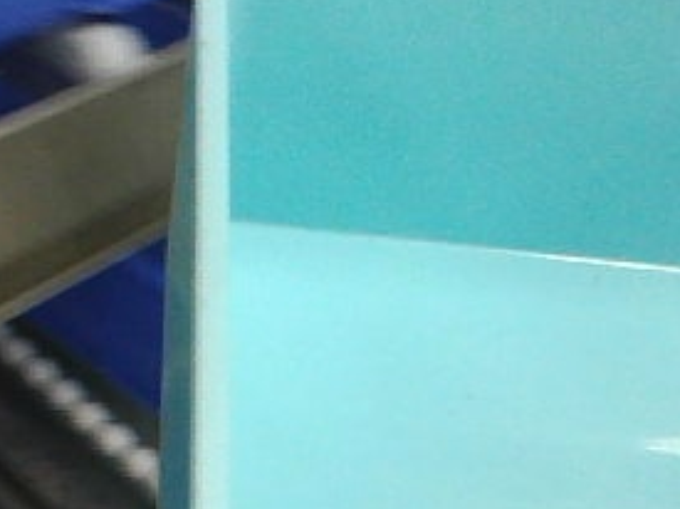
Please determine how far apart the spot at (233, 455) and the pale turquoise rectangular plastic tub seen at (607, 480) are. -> 6.8 centimeters
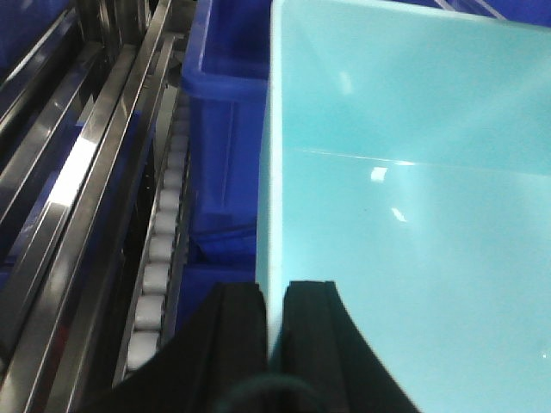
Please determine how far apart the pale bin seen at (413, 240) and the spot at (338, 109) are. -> 8.4 centimeters
